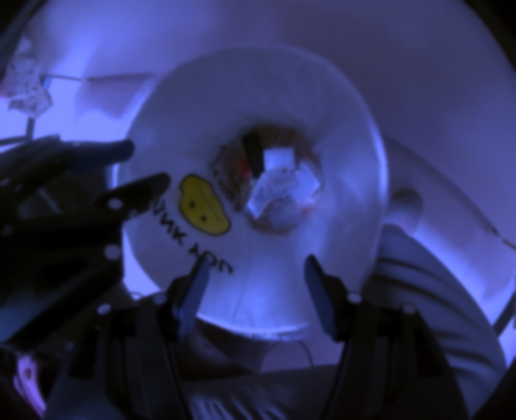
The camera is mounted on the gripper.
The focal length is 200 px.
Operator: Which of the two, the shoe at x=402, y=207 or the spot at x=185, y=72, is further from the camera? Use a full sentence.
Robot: Depth comparison of the shoe at x=402, y=207 and the spot at x=185, y=72: the farther is the shoe at x=402, y=207.
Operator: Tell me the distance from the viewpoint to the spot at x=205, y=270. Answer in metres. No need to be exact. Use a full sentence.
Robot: The image puts the spot at x=205, y=270 at a depth of 0.11 m.
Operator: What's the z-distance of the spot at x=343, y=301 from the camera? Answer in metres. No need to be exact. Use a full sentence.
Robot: As far as I can tell, the spot at x=343, y=301 is 0.07 m from the camera.
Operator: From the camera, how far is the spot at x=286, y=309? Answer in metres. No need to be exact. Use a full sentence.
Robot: The spot at x=286, y=309 sits 0.18 m from the camera.
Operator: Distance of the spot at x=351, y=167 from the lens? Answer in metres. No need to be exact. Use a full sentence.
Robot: The z-distance from the camera to the spot at x=351, y=167 is 0.15 m.
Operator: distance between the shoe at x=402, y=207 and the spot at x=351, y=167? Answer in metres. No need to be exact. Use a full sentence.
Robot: The real-world distance between the shoe at x=402, y=207 and the spot at x=351, y=167 is approximately 0.27 m.
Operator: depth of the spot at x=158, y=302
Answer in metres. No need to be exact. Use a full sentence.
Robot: From the viewpoint of this photo, the spot at x=158, y=302 is 0.07 m away.
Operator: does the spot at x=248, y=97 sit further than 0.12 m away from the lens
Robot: yes
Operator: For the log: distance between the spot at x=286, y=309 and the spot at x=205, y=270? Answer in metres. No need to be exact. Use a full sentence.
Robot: From the spot at x=286, y=309 to the spot at x=205, y=270 it is 0.11 m.
